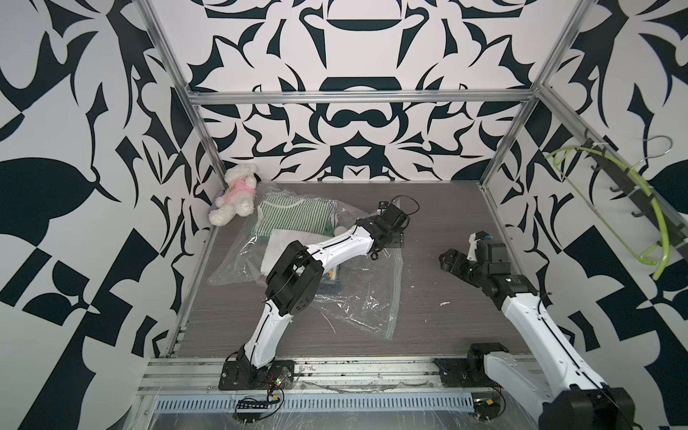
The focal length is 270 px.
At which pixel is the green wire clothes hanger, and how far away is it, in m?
(662, 271), 0.535 m
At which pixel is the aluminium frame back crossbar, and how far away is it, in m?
(250, 96), 0.956 m
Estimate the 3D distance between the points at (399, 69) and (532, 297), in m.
0.753
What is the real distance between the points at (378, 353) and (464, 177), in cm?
85.4
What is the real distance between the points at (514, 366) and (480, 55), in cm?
87.5
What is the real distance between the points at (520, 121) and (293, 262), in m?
0.995
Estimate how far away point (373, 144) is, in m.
1.120
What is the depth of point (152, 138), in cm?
79.4
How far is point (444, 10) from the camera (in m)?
0.765
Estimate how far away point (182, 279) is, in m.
0.938
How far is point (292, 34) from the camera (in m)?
0.808
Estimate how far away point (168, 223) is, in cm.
87.5
